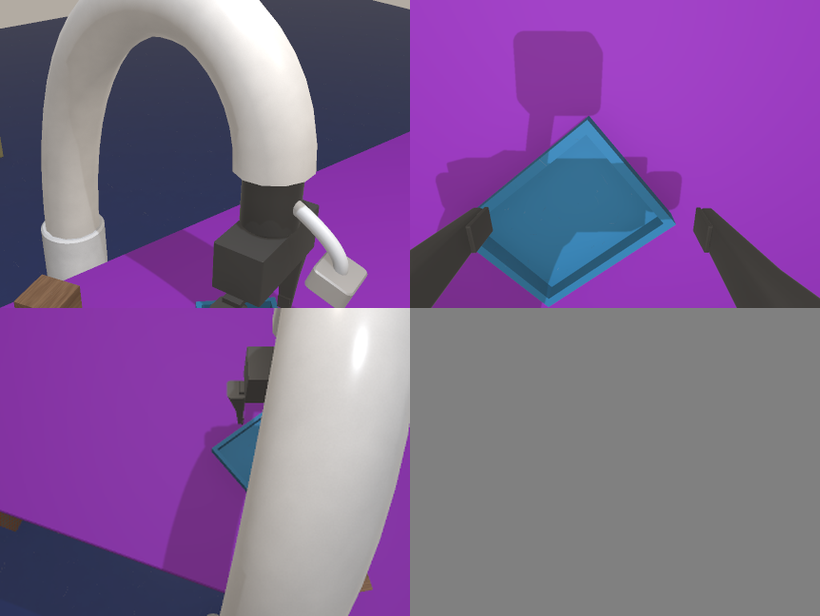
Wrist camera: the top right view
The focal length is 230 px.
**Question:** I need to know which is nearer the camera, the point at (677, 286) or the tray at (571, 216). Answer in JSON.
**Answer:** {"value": "tray at (571, 216)"}

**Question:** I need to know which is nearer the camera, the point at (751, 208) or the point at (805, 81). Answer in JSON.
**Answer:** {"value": "point at (805, 81)"}

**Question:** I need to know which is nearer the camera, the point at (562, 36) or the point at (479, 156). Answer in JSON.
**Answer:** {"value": "point at (562, 36)"}

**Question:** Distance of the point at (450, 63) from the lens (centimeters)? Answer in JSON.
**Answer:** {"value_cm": 14.0}

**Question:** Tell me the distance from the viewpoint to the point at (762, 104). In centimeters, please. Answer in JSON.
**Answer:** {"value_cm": 15.4}

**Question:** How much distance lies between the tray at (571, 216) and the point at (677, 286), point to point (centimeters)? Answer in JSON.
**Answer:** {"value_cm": 11.9}

